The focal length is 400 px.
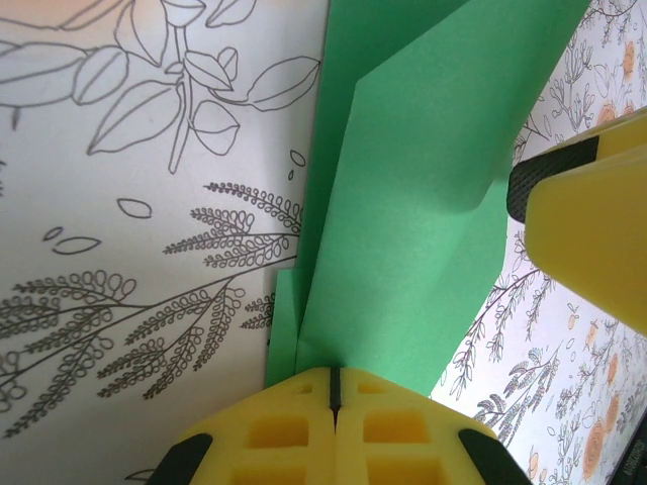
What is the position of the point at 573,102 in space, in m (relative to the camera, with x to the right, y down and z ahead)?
(0.115, -0.066, 0.182)

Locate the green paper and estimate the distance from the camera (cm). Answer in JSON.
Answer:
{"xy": [404, 202], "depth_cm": 8.4}

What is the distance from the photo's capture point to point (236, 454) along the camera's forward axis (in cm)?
5.8

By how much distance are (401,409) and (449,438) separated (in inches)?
0.43

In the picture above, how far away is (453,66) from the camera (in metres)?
0.077

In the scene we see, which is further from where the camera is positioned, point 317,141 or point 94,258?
point 317,141

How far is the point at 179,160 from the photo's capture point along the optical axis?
6.9 centimetres

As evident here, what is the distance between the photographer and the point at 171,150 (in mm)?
68

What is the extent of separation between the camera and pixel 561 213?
0.209 ft

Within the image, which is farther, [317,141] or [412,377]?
[412,377]

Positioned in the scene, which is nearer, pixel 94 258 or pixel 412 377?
pixel 94 258

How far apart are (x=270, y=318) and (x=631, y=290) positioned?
6.3cm

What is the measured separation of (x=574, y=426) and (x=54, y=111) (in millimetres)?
286

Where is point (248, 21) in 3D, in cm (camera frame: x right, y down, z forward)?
(-1.5, -4.2, 7.5)

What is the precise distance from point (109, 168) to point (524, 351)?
0.175 m

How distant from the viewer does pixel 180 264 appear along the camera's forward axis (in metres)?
0.071

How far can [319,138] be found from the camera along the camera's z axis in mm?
87

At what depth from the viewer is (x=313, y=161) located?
87 millimetres
